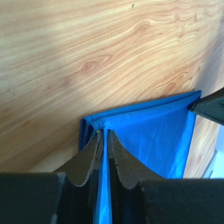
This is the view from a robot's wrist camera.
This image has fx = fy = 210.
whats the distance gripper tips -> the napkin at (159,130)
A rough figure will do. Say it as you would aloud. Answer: Five inches
